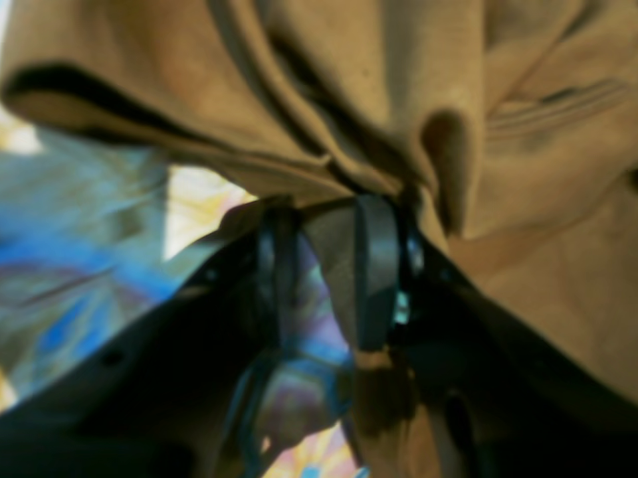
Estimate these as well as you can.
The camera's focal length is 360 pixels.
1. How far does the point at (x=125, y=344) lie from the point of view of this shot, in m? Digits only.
0.063
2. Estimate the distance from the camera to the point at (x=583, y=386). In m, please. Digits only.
0.053
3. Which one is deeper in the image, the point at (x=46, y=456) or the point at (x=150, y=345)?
point at (x=150, y=345)
